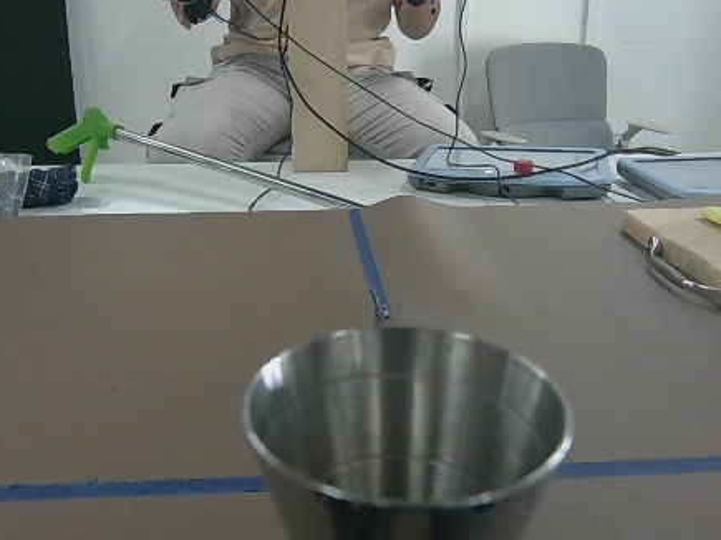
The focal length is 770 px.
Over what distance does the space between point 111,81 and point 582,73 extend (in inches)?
60.21

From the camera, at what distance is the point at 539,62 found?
244.3 centimetres

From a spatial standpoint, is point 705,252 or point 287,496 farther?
point 705,252

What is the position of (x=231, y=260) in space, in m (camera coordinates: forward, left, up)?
(0.563, 0.095, 0.007)

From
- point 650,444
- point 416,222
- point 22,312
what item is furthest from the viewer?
point 416,222

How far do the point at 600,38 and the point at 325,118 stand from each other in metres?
1.680

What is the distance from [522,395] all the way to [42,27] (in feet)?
8.009

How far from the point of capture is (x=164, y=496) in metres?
0.306

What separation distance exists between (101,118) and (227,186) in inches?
8.97

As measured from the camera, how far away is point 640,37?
2601 millimetres

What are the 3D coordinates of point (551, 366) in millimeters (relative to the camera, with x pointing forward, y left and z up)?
(409, -99, -50)

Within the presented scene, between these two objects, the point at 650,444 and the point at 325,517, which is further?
the point at 650,444

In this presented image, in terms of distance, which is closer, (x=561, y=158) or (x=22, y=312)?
(x=22, y=312)

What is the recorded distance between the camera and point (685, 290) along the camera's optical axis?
507 millimetres

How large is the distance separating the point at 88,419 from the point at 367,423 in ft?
0.617

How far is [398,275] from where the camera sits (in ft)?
1.751

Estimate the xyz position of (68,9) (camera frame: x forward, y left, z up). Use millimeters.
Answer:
(2372, 923, 826)

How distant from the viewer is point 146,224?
2.125 feet

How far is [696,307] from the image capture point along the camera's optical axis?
0.485m

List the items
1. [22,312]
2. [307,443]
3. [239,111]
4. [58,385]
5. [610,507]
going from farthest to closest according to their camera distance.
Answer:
1. [239,111]
2. [22,312]
3. [58,385]
4. [610,507]
5. [307,443]

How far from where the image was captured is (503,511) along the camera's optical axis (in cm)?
16.7

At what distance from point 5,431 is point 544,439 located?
25.8 centimetres

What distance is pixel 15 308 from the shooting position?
1.575 feet
